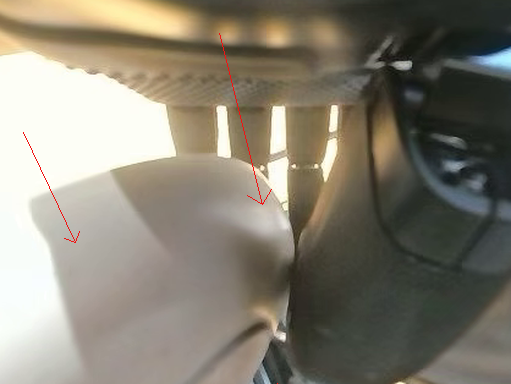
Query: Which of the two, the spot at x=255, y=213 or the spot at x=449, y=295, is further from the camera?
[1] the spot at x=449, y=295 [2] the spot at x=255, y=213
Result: [2] the spot at x=255, y=213
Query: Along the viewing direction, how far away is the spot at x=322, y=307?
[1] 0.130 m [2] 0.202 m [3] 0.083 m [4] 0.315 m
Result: [3] 0.083 m
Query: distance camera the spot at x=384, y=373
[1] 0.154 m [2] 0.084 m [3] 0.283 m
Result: [2] 0.084 m
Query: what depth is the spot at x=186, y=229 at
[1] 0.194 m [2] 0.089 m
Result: [2] 0.089 m
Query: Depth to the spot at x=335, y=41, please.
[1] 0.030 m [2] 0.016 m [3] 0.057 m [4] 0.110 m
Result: [3] 0.057 m
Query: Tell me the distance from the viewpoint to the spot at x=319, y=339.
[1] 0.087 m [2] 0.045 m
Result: [1] 0.087 m
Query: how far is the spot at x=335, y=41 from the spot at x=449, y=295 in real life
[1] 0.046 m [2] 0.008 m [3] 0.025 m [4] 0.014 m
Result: [1] 0.046 m
